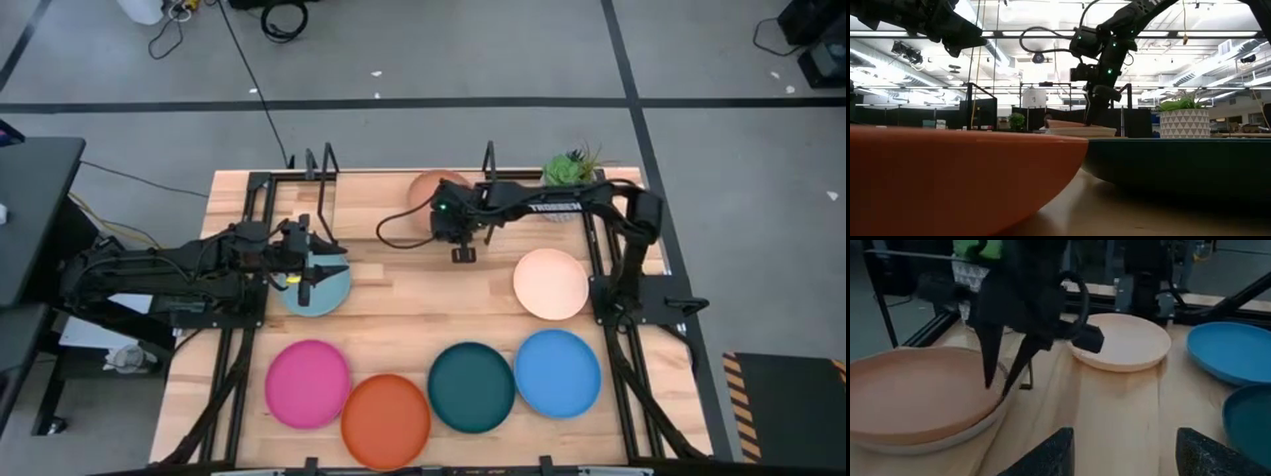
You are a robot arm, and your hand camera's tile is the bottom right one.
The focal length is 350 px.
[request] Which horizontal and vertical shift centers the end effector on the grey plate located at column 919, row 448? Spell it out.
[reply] Left: eighteen centimetres, down: eleven centimetres
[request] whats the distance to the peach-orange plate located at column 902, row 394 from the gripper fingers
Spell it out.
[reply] Thirty-nine centimetres
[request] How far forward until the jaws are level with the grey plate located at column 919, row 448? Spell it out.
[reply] Eighteen centimetres
